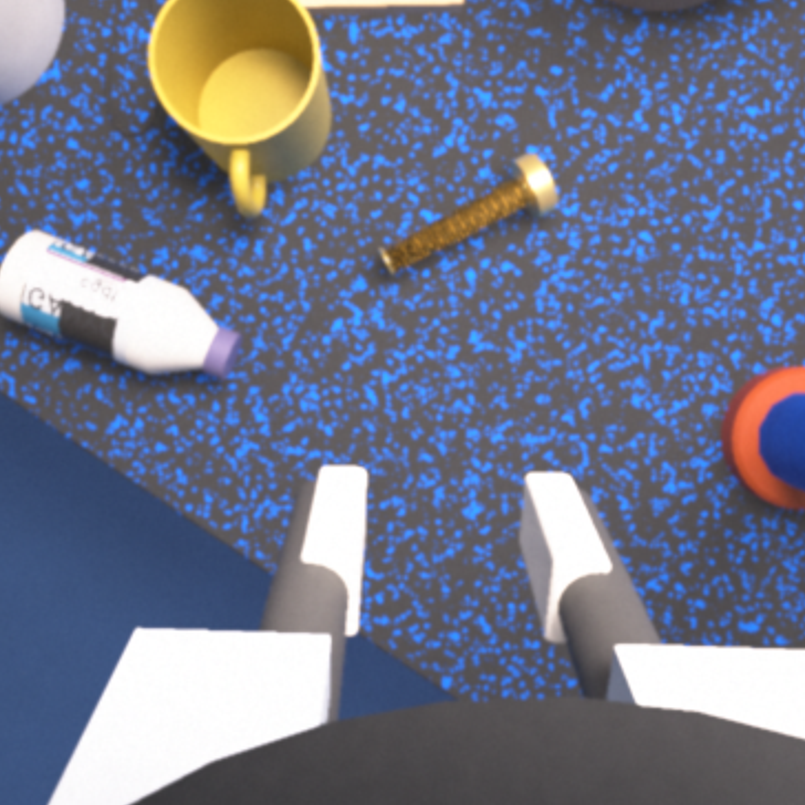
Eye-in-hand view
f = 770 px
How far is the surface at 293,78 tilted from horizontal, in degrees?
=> 0 deg.
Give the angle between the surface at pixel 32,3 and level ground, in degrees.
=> 88 deg.
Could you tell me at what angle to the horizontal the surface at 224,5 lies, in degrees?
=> 90 deg.
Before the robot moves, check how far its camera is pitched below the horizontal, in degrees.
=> 86 deg.
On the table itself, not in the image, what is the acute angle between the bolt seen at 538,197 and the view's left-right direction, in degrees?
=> 27 deg.
